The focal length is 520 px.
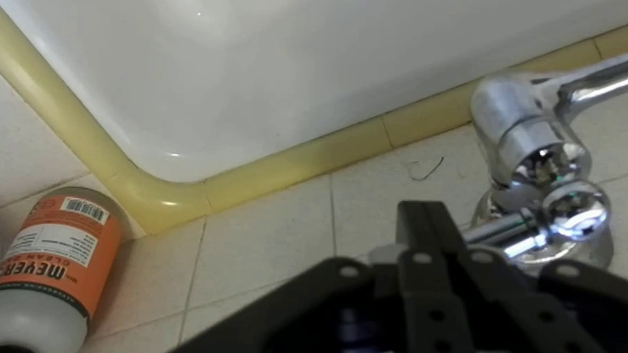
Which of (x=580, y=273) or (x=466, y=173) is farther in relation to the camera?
(x=466, y=173)

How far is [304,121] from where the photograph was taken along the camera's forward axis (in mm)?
400

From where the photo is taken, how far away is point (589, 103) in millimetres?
206

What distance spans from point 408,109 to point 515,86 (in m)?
0.18

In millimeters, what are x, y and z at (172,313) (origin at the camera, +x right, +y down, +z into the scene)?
(-97, 94, 357)

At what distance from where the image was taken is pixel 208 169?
1.370 feet

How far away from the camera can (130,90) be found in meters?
0.39

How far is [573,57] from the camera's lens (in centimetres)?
35.8

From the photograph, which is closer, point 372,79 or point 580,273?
point 580,273

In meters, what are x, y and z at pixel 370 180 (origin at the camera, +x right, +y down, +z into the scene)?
(0.041, 0.003, 0.375)

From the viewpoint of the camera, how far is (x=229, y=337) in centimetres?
9.7

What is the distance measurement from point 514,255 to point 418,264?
0.07 meters

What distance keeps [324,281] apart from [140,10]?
11.96 inches

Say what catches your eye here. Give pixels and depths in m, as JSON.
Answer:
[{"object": "soap bottle", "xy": [57, 250], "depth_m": 0.347}, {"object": "handle", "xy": [558, 215], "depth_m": 0.171}]

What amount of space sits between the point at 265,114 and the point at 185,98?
2.42 inches

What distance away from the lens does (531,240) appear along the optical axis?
177mm

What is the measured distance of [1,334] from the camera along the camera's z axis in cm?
31.4

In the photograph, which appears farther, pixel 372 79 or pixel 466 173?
pixel 372 79
